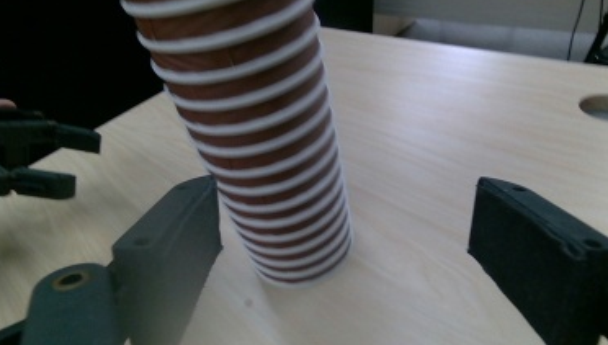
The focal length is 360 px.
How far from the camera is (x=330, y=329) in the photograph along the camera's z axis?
0.239 metres

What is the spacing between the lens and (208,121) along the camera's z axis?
182mm

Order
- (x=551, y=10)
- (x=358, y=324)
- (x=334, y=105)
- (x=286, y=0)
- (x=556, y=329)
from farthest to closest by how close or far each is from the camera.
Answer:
(x=551, y=10)
(x=334, y=105)
(x=358, y=324)
(x=286, y=0)
(x=556, y=329)

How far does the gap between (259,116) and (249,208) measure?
0.209 ft

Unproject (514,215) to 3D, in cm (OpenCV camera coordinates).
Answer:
(4.7, 1.0, 7.8)

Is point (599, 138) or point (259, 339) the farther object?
point (599, 138)

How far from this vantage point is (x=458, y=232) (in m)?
0.277

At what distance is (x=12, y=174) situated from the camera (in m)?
0.289

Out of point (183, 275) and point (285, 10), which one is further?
point (285, 10)

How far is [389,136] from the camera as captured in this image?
38.6 centimetres

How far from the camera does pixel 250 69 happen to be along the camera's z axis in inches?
6.39

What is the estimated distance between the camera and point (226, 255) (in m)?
0.304

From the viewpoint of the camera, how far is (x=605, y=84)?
1.255ft

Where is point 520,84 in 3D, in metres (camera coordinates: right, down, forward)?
(0.258, -0.105, 0.415)

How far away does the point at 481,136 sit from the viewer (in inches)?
14.05

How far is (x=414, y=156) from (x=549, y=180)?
0.118 meters

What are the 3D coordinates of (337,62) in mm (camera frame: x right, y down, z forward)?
(52, -169, 547)

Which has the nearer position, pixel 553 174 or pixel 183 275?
pixel 183 275

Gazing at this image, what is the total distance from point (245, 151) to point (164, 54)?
0.060m

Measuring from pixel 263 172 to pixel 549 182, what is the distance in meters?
0.252

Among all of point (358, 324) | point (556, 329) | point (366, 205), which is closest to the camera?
point (556, 329)

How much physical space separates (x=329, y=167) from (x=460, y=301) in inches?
5.03

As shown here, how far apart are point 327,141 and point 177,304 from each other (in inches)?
5.98
